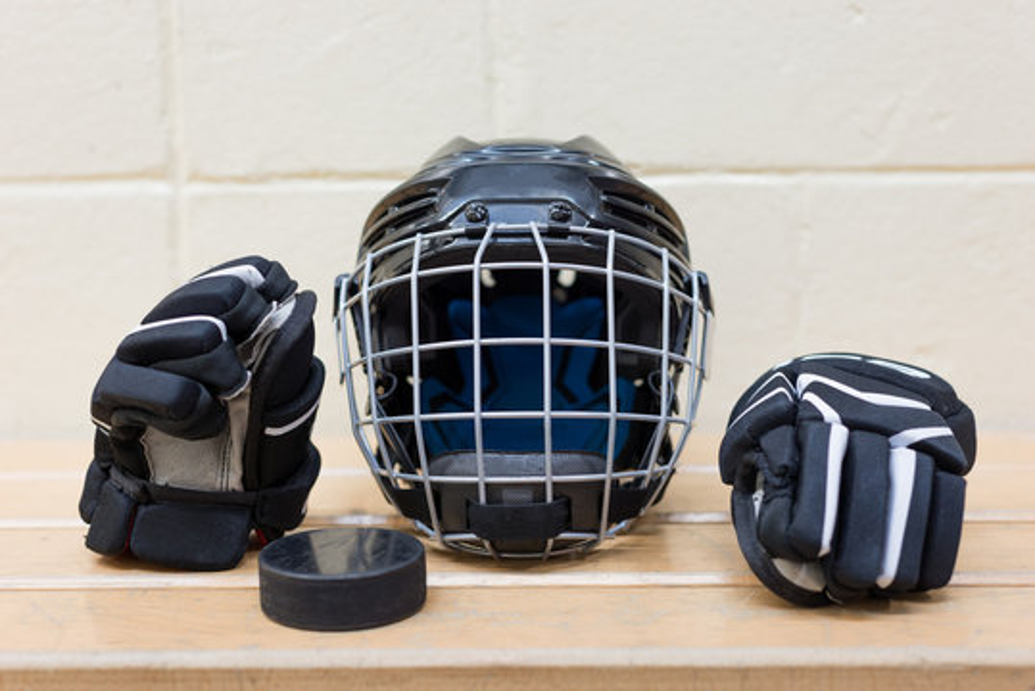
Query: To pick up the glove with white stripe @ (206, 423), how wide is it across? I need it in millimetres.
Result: about 121mm
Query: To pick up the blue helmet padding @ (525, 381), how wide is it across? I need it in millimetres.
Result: about 125mm
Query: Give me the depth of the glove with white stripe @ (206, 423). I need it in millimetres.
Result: about 709mm
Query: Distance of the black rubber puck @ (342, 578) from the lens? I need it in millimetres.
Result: about 651mm
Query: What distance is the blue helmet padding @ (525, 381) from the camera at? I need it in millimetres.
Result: about 868mm
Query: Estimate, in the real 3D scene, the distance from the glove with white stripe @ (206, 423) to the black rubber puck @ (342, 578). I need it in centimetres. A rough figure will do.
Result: about 12cm
